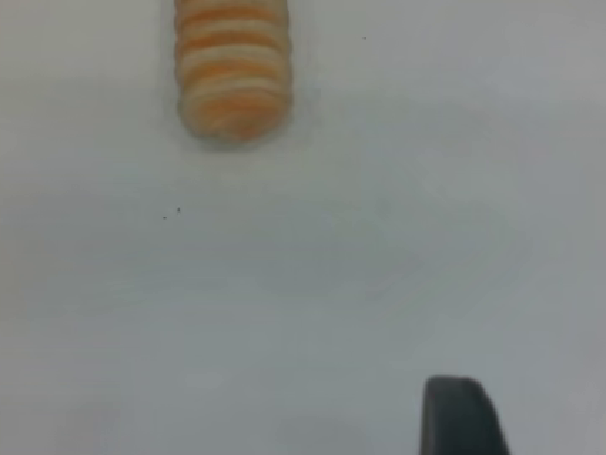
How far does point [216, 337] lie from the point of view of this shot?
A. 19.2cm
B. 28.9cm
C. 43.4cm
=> C.
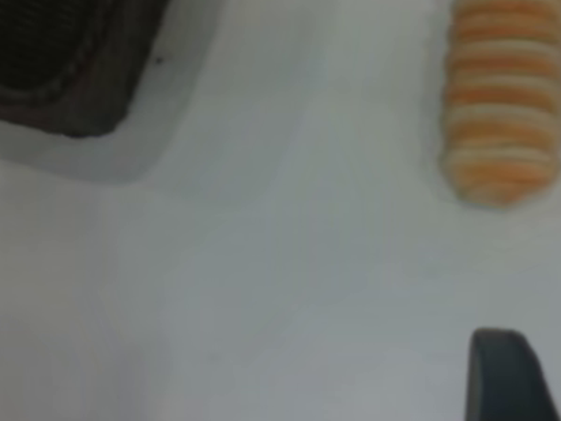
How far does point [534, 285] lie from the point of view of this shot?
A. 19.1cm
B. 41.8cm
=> B.
